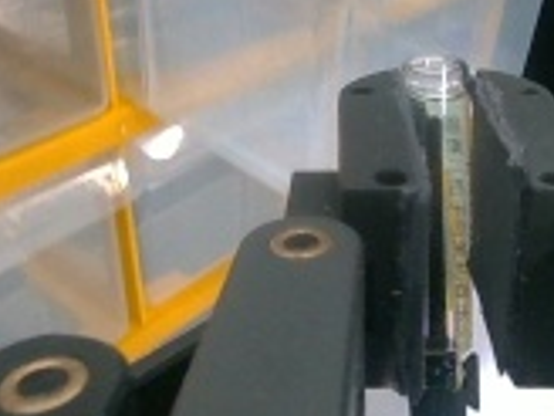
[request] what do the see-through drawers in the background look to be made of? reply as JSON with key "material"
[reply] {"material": "clear plastic"}
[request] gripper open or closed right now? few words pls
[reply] Mostly closed, small gap
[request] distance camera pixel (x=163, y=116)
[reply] 227 millimetres
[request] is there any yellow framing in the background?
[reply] Yes, there's a yellow frame on the left side.
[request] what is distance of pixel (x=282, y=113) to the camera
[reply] 194 millimetres
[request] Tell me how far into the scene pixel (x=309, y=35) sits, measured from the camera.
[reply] 175 millimetres
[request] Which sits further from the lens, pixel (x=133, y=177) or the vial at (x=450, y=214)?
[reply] Pixel (x=133, y=177)
